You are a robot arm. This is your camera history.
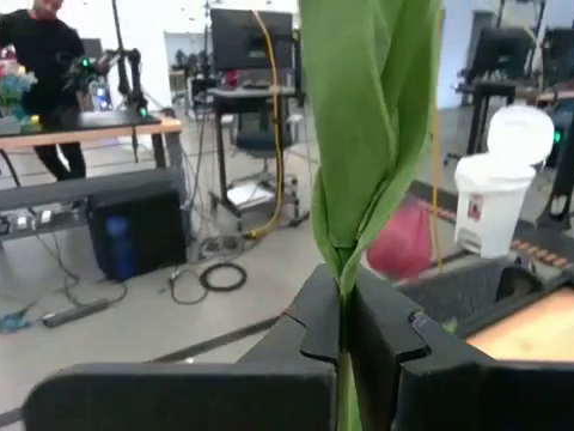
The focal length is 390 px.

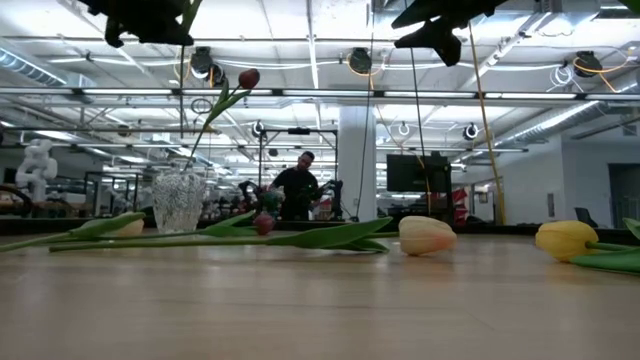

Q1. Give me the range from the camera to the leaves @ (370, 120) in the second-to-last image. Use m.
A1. Approx. 0.08 m.

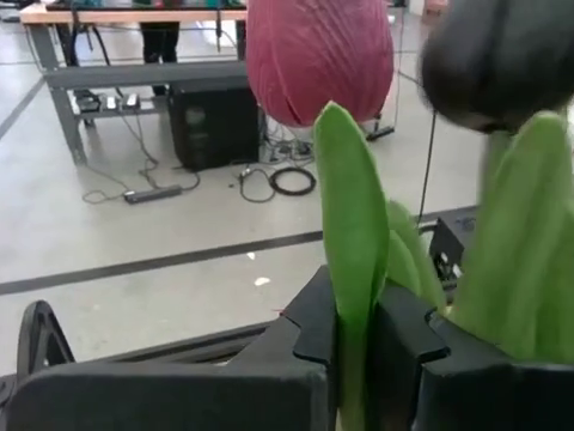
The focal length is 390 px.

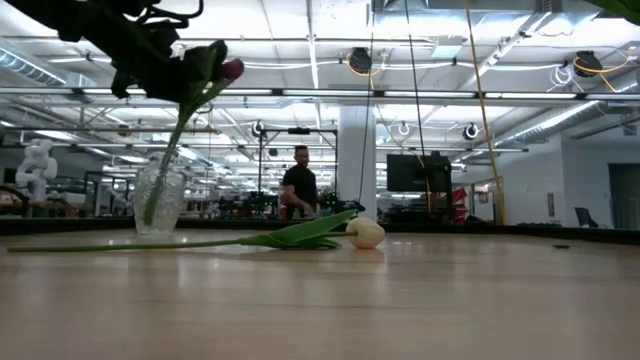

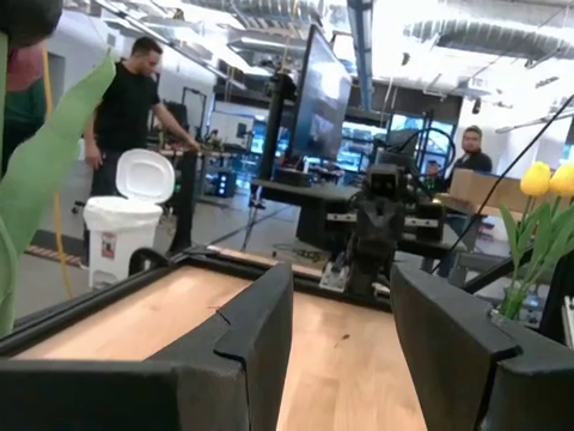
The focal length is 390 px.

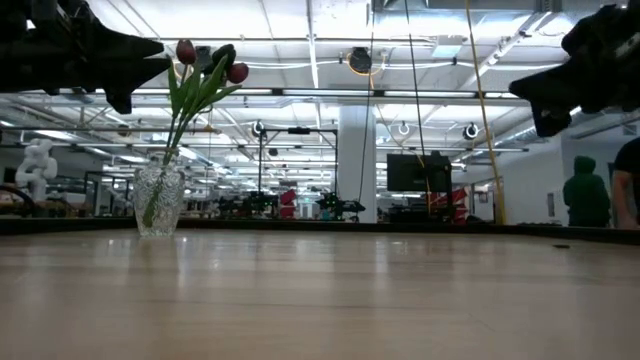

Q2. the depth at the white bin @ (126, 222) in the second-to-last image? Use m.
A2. Approx. 2.47 m.

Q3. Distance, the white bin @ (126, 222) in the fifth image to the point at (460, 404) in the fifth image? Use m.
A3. Approx. 2.62 m.

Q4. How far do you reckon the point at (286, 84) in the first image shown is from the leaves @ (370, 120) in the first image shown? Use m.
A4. Approx. 2.86 m.

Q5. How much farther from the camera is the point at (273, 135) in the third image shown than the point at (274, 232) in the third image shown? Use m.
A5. Approx. 0.91 m.

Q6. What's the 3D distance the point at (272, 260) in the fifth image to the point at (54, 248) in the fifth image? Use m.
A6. Approx. 2.94 m.

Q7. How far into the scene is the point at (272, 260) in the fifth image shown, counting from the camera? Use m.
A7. Approx. 0.92 m.

